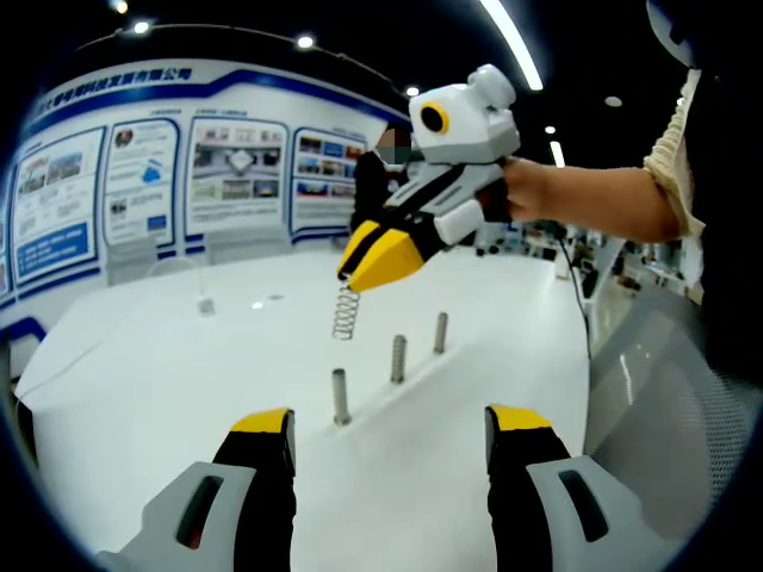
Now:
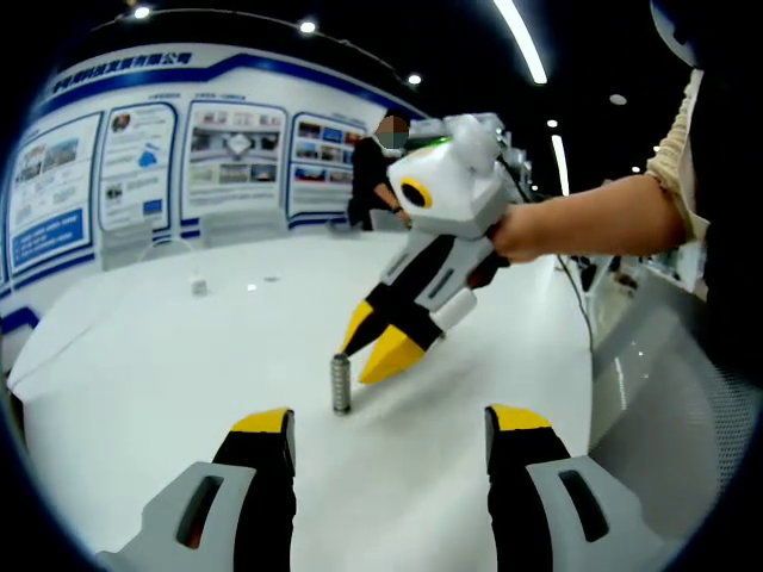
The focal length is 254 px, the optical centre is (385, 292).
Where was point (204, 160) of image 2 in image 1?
[207, 176]
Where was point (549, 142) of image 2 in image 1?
[547, 148]
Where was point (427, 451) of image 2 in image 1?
[424, 459]
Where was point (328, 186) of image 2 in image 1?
[330, 201]
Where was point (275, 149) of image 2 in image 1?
[277, 165]
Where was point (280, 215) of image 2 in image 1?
[284, 230]
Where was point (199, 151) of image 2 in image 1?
[202, 168]
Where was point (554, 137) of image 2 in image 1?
[553, 144]
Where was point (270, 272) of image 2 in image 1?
[274, 289]
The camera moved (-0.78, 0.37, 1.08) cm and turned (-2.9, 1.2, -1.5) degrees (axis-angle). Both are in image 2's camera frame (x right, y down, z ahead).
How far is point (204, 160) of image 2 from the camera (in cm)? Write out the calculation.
In image 1: (207, 176)
Lens distortion: too large to triangulate
Estimated depth ≈ 142.9 cm
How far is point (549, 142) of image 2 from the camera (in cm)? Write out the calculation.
In image 1: (547, 148)
Lens distortion: too large to triangulate
Estimated depth ≈ 337.8 cm
